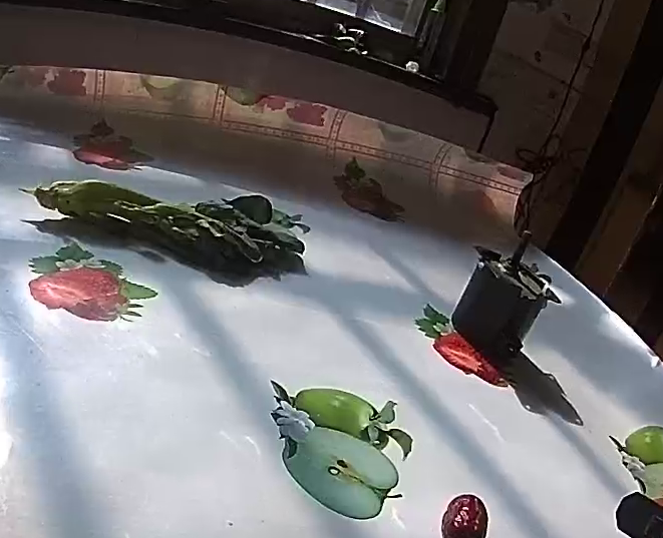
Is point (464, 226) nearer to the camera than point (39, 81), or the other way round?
I'd say point (39, 81).

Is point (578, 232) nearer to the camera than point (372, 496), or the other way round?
I'd say point (372, 496).

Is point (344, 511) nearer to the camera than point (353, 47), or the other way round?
I'd say point (344, 511).

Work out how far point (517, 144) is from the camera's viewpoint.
About 147.4 cm from the camera.

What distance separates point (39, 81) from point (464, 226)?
roughly 47.3 cm

